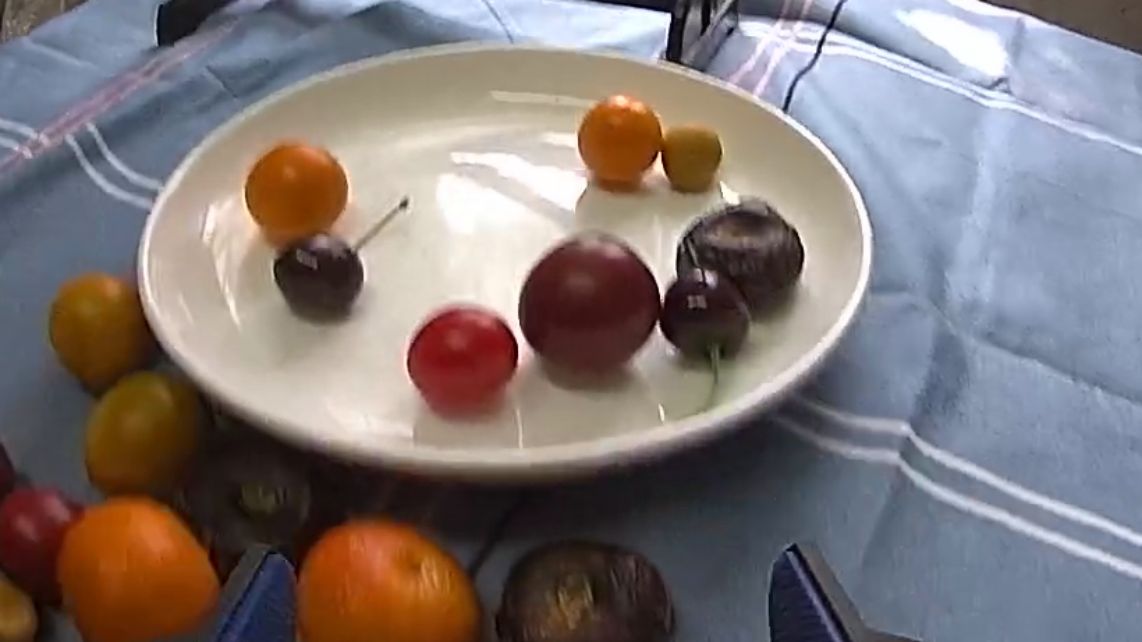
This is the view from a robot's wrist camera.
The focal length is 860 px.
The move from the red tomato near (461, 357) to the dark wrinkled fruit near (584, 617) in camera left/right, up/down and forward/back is 3.1 centimeters right, 5.8 centimeters down and 5.0 centimeters back.
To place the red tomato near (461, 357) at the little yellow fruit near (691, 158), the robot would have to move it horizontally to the right in the image.
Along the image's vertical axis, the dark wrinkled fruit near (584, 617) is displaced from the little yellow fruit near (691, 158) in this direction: down.
